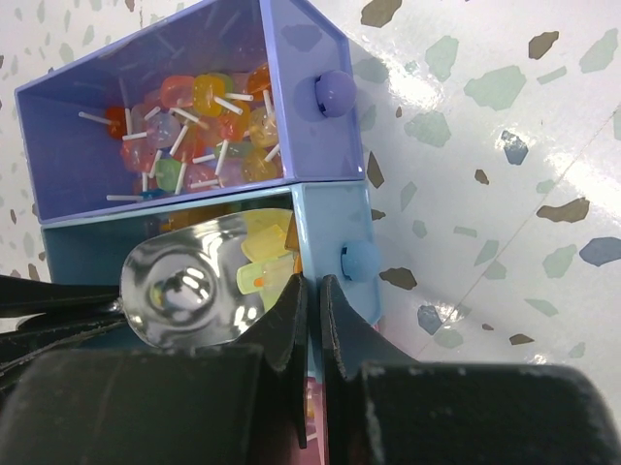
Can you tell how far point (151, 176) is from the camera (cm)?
Approximately 24.6 centimeters.
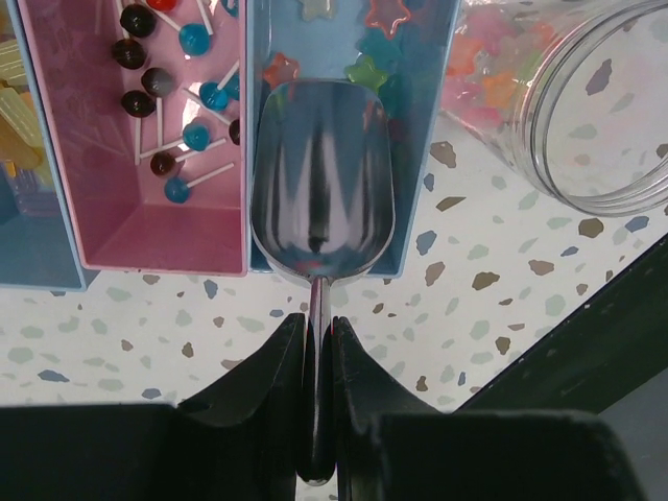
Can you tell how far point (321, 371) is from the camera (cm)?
Approximately 11.5 centimeters.
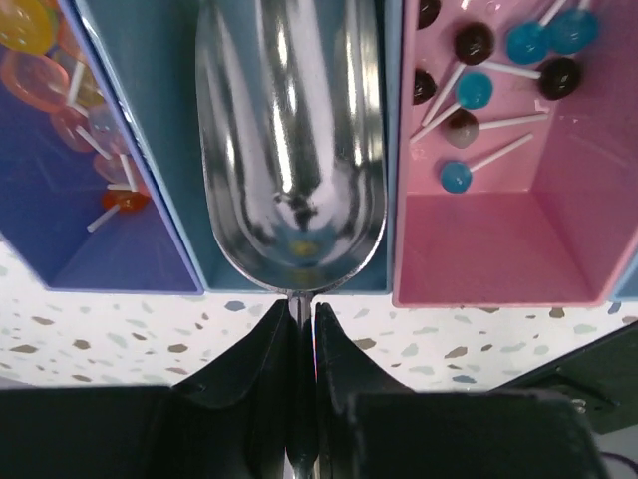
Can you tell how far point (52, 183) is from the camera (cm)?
Approximately 16.3 centimeters.
